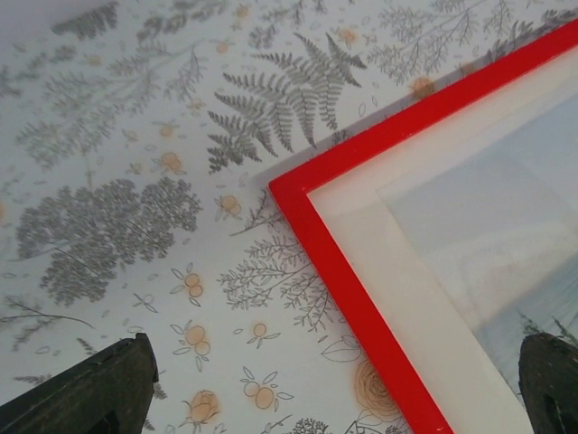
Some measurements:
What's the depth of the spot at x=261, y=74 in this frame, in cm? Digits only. 32.8
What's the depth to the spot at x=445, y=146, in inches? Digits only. 11.6
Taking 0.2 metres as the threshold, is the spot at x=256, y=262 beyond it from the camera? Yep
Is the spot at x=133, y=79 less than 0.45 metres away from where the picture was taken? Yep
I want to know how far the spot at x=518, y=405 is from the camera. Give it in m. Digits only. 0.235
